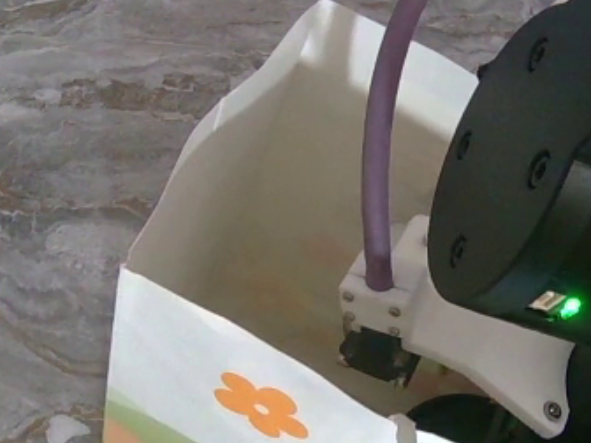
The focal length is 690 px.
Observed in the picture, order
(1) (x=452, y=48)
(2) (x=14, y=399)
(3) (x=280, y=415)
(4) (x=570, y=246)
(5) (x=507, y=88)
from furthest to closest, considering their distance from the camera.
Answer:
(1) (x=452, y=48)
(2) (x=14, y=399)
(3) (x=280, y=415)
(5) (x=507, y=88)
(4) (x=570, y=246)

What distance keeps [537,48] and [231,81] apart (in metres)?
0.438

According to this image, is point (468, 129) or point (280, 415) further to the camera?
point (280, 415)

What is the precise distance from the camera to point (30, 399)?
0.383 meters

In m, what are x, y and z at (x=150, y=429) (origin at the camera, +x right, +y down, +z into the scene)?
(-0.044, 0.064, 0.209)

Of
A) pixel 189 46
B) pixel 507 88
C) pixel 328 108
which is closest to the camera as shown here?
pixel 507 88

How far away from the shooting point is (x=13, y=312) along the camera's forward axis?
1.338 ft

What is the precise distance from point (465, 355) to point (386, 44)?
8.8 centimetres

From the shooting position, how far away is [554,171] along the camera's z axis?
0.341ft

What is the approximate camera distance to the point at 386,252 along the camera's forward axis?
0.608 ft

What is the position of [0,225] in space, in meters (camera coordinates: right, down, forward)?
(-0.178, 0.004, 0.435)

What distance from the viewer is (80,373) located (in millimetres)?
397

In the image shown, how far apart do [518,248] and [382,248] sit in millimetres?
77

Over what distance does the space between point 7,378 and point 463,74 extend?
11.86 inches

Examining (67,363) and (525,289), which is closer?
(525,289)

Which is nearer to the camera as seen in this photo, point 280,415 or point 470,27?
point 280,415

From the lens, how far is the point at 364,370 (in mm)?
209

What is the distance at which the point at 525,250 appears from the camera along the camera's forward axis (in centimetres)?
10.7

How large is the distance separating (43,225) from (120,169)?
0.065 meters

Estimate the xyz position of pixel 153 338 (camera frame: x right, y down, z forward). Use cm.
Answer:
(-3.3, 2.8, 16.4)

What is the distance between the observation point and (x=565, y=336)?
0.407 ft

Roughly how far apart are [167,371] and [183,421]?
0.027 meters

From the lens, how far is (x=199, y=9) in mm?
578
